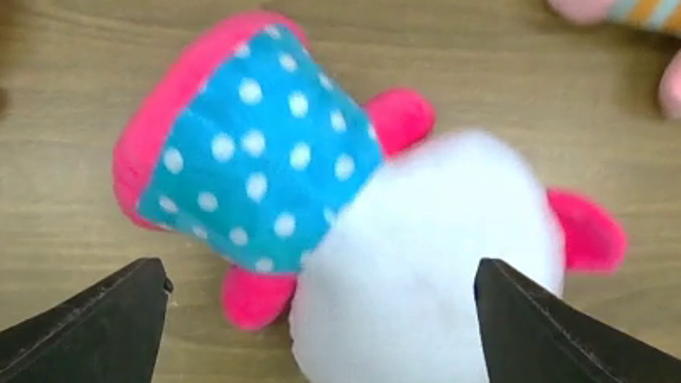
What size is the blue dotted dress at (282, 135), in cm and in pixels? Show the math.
True size ≈ 7.2 cm
Opposite edges: (202, 240), (327, 79)
Apparent size = √((327 − 202)² + (240 − 79)²) = 204 px
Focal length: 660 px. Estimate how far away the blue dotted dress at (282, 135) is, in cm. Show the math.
Depth = focal length × true size ÷ apparent size = 660 × 7.2 ÷ 204 = 23.3 cm
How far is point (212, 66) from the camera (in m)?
0.215
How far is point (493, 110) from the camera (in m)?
0.326
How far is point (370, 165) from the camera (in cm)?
23.3
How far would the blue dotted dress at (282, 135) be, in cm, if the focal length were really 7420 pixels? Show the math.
Depth = focal length × true size ÷ apparent size = 7420 × 7.2 ÷ 204 = 261.9 cm
